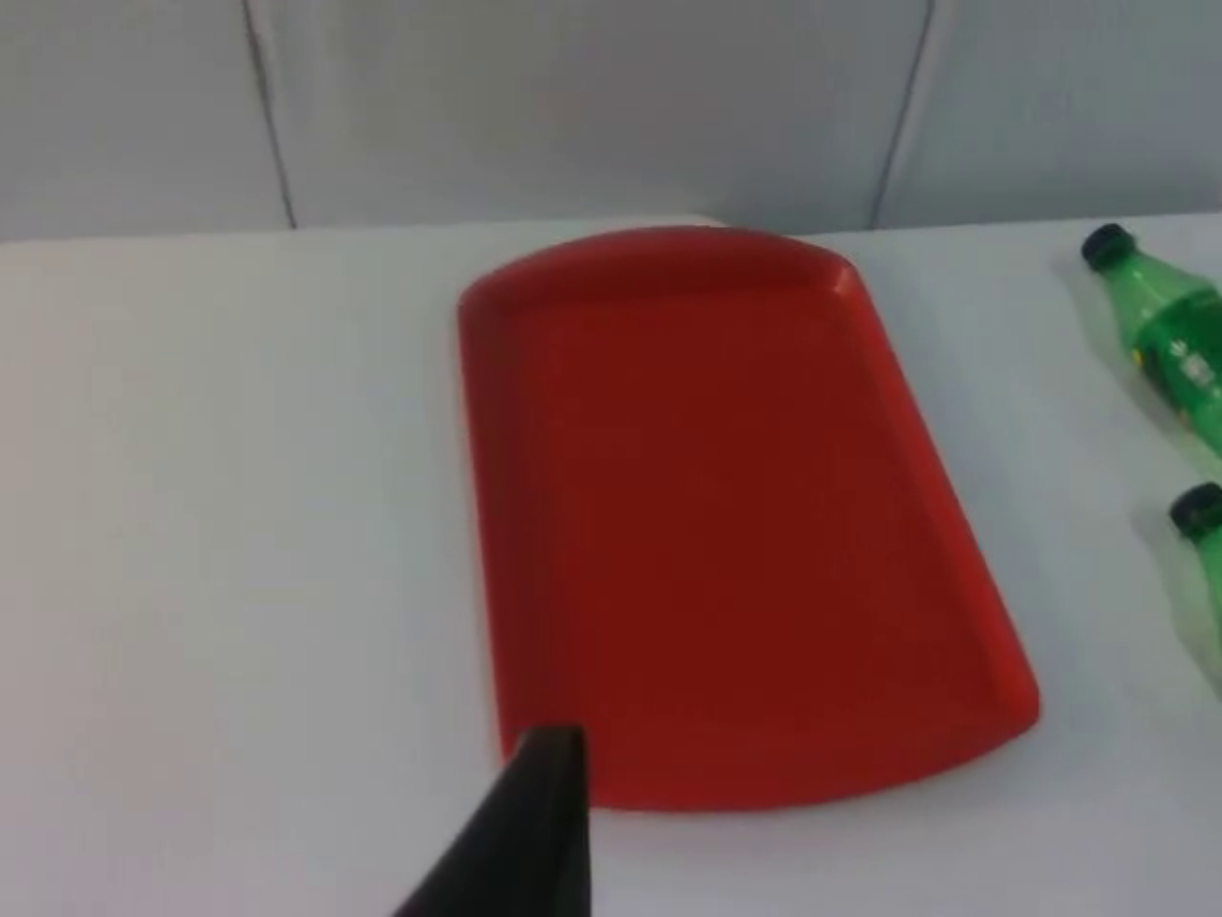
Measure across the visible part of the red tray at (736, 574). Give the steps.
Actual size ~ 25.3 cm
Opposite edges: (482, 542), (952, 492)
Apparent size = sqrt((952 - 482)**2 + (542 - 492)**2) = 473 px
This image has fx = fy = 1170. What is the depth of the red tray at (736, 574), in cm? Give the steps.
Depth = focal length * actual size / apparent size = 1170 * 25.3 / 473 = 62.6 cm
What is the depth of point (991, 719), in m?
0.558
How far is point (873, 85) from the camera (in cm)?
73.4
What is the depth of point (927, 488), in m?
0.644
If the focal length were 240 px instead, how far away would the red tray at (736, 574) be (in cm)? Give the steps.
Depth = focal length * actual size / apparent size = 240 * 25.3 / 473 = 12.8 cm
